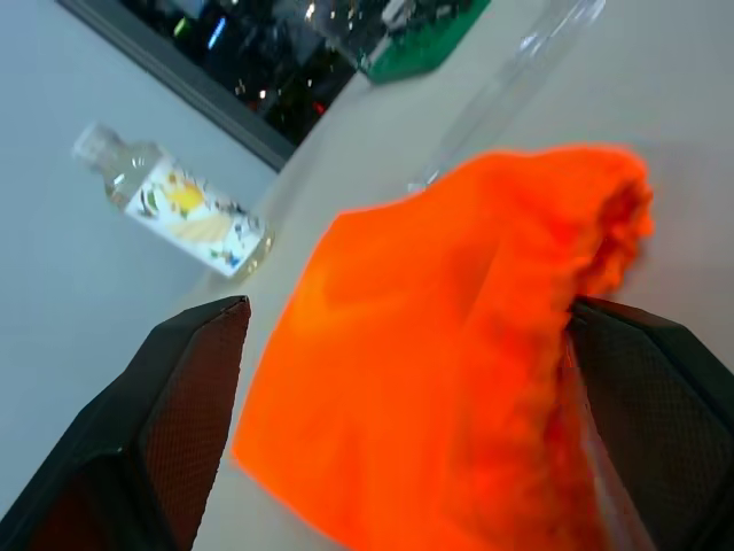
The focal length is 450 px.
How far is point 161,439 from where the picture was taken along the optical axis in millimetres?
60

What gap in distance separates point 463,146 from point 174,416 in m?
0.215

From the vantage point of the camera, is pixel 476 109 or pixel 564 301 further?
pixel 476 109

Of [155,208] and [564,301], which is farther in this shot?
[155,208]

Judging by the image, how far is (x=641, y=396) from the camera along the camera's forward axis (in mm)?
73

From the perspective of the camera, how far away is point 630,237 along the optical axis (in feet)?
0.347

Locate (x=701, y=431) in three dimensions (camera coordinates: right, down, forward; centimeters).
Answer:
(4.6, 2.1, 6.1)

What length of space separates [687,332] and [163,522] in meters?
0.084

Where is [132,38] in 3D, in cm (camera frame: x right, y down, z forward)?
(-34.8, -35.3, 67.3)

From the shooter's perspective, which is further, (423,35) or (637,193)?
(423,35)

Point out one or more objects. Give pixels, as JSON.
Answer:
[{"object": "orange pouch", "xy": [459, 346]}]

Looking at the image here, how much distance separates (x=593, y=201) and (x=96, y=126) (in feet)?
1.279

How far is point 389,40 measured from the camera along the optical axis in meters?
0.454

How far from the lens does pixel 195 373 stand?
7.1 centimetres

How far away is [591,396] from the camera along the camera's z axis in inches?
3.26

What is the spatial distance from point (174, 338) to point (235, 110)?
717mm

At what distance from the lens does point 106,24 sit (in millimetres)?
659

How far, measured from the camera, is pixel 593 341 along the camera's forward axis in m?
0.083
